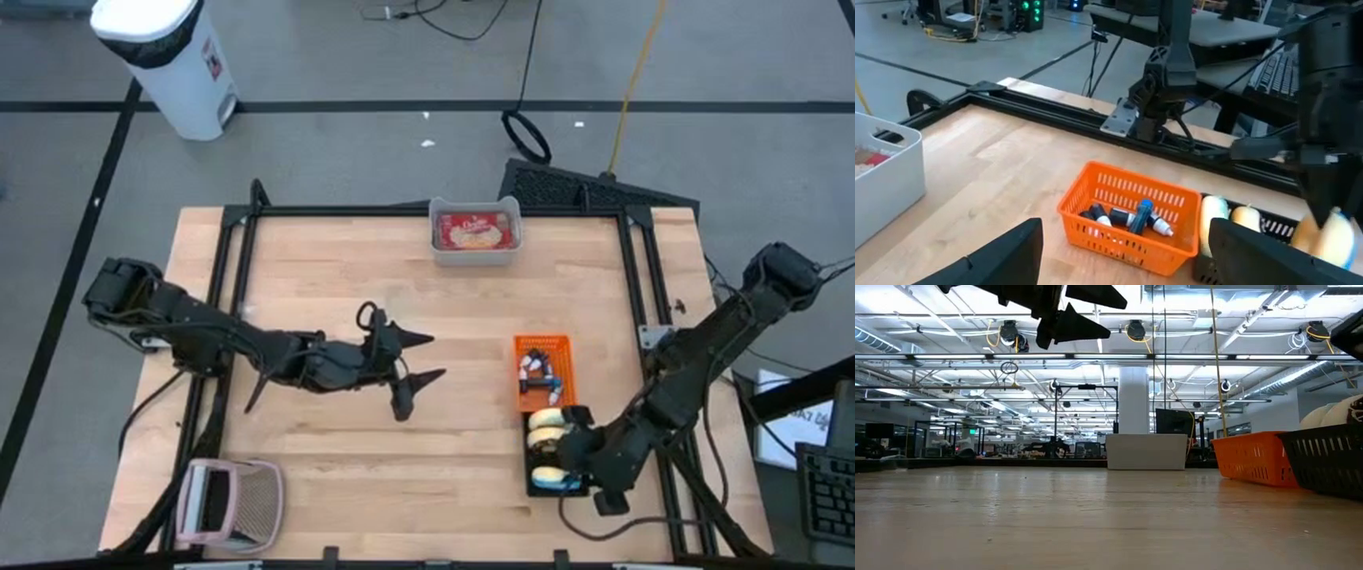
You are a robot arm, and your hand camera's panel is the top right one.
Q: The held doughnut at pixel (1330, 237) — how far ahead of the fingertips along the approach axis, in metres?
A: The along-axis distance from the fingertips to the held doughnut at pixel (1330, 237) works out to 0.16 m.
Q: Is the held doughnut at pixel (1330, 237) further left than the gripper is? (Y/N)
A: N
